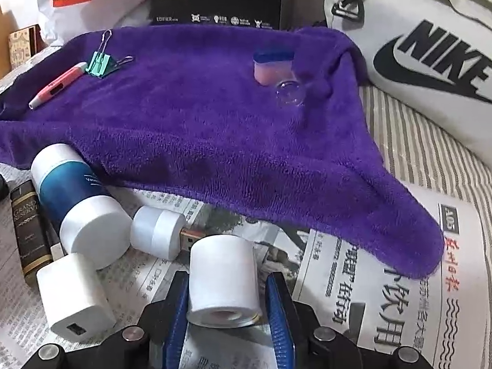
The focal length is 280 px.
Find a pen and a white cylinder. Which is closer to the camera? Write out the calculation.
Pen: at (60, 83), depth ≈ 24.9 cm
White cylinder: at (224, 290), depth ≈ 9.9 cm
Comparison: 9.9 < 24.9
Closer: white cylinder
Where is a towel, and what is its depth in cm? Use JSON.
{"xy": [183, 120], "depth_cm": 20.1}
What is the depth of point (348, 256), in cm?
13.5
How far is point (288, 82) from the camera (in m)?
0.224
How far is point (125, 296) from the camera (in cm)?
12.4
